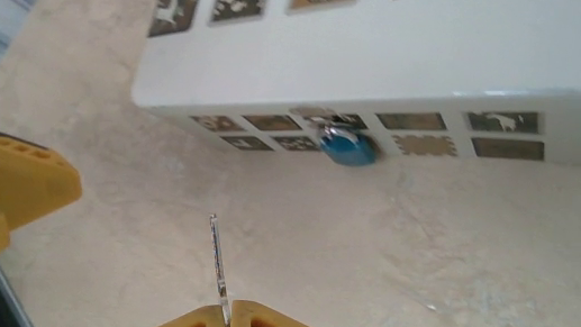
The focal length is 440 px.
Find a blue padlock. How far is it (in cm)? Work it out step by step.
Location: (348, 148)
Endpoints: (320, 145), (371, 145)
Apparent size = 371 − 320 = 51 px
Actual size ≈ 2.7 cm
Depth = focal length × actual size ÷ apparent size = 440 × 2.7 ÷ 51 = 23.3 cm
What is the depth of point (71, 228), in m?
0.399
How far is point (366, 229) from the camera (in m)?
0.252
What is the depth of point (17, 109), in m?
0.528
